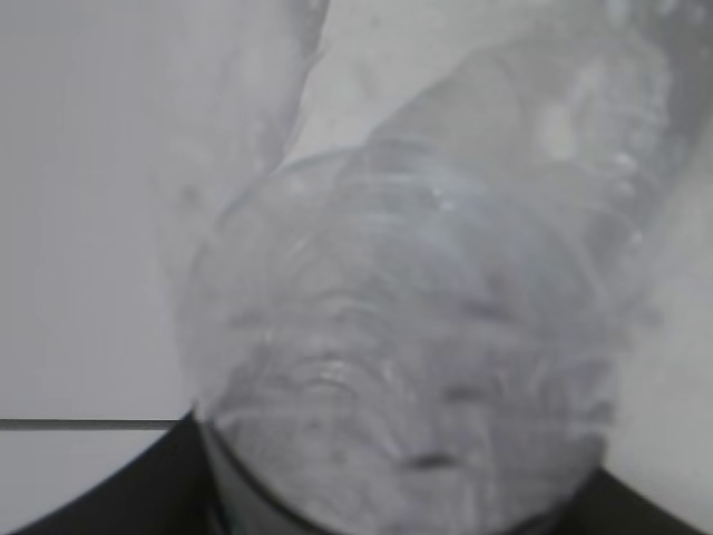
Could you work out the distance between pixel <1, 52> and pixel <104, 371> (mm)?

196 mm

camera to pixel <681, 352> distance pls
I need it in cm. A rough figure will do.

21 cm

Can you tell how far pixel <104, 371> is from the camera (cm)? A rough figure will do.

35 cm

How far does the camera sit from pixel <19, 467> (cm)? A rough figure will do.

33 cm

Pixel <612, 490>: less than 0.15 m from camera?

yep

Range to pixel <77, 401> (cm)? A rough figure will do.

35 cm

